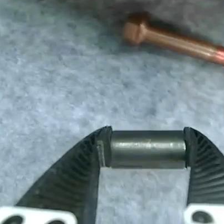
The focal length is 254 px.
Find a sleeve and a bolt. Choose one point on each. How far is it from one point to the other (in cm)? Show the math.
Sleeve: pixel (146, 151), depth ≈ 10.9 cm
Bolt: pixel (190, 49), depth ≈ 12.7 cm
Gap across the image ≈ 5.1 cm
Depth gap = 12.7 - 10.9 = 1.8 cm
Total distance = sqrt(gap across the image^2 + depth gap^2) = sqrt(5.1^2 + 1.8^2) = 5.4 cm
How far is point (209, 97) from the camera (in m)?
0.14
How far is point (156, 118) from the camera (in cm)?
14.3
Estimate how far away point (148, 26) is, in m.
0.12
